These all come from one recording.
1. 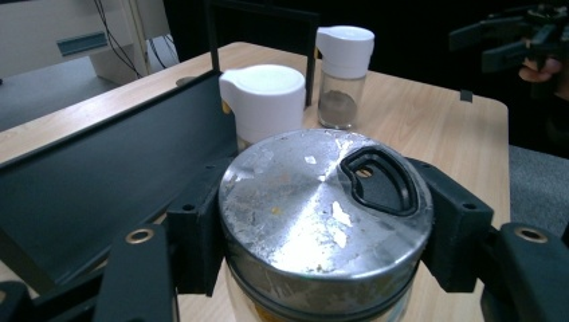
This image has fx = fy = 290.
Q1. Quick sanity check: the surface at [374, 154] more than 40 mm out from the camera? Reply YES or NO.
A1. YES

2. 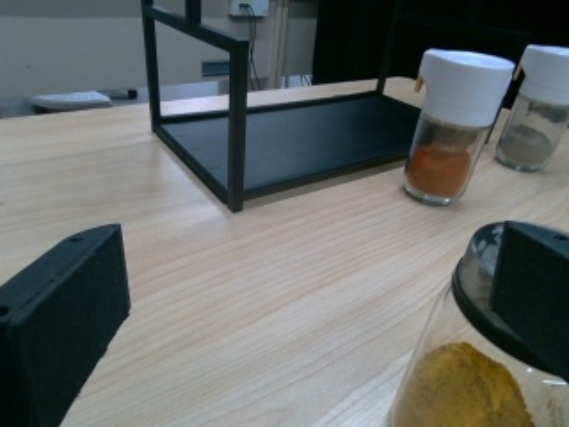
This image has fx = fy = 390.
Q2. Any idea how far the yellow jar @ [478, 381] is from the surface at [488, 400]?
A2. Approximately 7 mm

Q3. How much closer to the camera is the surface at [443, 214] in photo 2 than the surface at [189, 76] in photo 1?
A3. 214 mm

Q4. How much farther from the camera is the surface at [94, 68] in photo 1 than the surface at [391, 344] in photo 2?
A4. 1826 mm

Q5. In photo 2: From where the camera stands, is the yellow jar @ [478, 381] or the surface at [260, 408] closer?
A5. The yellow jar @ [478, 381]

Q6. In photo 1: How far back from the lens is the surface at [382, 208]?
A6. Approximately 73 mm

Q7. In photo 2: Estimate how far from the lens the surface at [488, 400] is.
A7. Approximately 132 mm

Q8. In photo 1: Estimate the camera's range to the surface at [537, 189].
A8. Approximately 1283 mm

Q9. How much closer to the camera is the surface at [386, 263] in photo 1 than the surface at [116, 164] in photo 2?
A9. 338 mm

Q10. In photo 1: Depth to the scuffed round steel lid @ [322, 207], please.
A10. Approximately 74 mm

